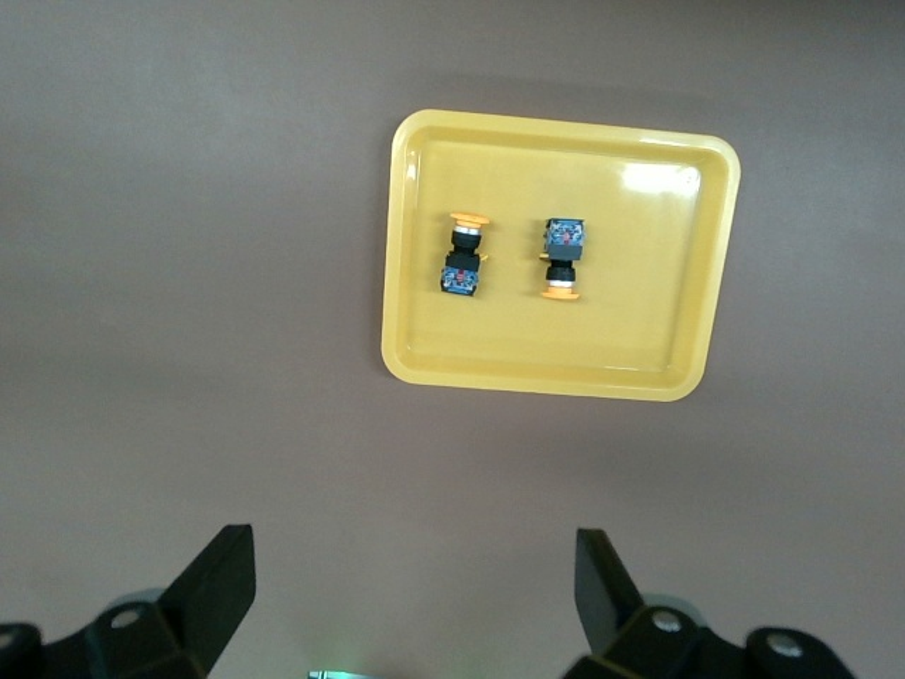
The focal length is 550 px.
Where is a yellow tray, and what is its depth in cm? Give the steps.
Pixel: (652, 191)
Endpoints: (387, 243), (722, 269)
Apparent span = sqrt((722 - 387)**2 + (269 - 243)**2) = 336 px
Physical span ~ 33.4 cm
Depth = focal length * physical span / apparent span = 550 * 33.4 / 336 = 54.7 cm
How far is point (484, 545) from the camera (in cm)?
63.2
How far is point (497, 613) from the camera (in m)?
0.65
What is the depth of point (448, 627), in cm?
65.5
